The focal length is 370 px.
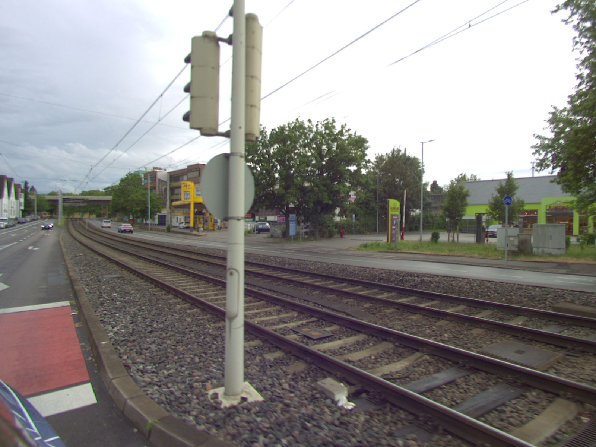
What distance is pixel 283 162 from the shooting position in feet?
116

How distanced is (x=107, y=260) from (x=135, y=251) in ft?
20.4

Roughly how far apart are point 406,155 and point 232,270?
45.6 metres

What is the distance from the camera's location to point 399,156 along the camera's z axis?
54.3 metres

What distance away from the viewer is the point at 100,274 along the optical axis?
12.5 m

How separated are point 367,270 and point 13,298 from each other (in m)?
9.14

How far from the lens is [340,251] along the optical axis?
25.7 meters

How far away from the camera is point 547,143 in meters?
17.0

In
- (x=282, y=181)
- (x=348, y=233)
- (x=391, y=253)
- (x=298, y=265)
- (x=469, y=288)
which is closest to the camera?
(x=469, y=288)

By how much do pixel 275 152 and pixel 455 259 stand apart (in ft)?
66.3

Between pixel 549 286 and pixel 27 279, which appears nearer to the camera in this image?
pixel 549 286

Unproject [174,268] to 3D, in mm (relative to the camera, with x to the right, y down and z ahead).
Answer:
(-4875, 1742, 15020)

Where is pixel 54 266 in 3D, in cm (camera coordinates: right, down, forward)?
(-927, 159, 1465)

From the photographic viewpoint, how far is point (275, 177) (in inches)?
1598

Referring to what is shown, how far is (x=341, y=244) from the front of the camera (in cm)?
3151

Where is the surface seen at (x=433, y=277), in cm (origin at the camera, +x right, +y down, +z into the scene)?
(389, 151, 1049)

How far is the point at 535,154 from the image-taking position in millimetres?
17483

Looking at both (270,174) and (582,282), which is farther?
(270,174)

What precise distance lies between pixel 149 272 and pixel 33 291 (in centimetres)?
529

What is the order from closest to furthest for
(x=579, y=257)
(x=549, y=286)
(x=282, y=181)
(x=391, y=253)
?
(x=549, y=286)
(x=579, y=257)
(x=391, y=253)
(x=282, y=181)

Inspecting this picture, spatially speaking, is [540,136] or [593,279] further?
[540,136]

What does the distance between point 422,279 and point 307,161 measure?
25.1 meters

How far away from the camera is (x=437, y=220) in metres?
68.0
